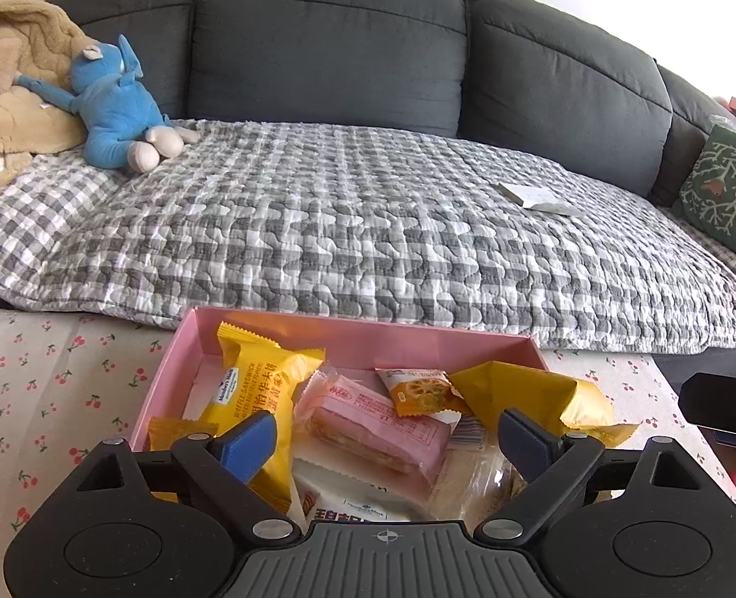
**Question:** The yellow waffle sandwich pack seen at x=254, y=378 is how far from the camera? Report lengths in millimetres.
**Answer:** 208mm.

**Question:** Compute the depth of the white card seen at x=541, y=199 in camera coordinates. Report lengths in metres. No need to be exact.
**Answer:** 0.45m.

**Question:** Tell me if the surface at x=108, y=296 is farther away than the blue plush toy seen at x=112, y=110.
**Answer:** No.

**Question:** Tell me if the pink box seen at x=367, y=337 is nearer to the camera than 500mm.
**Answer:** Yes.

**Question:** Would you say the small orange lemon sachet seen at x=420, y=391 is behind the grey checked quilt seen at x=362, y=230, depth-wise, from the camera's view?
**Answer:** No.

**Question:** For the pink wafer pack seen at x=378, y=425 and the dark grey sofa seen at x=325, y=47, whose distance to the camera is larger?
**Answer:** The dark grey sofa.

